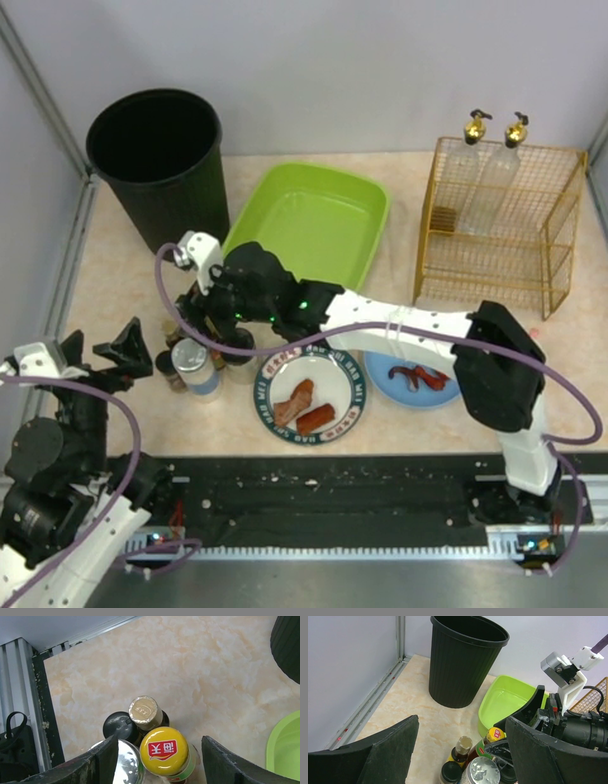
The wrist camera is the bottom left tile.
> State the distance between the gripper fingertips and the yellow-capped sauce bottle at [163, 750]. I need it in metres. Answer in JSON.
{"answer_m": 0.019}
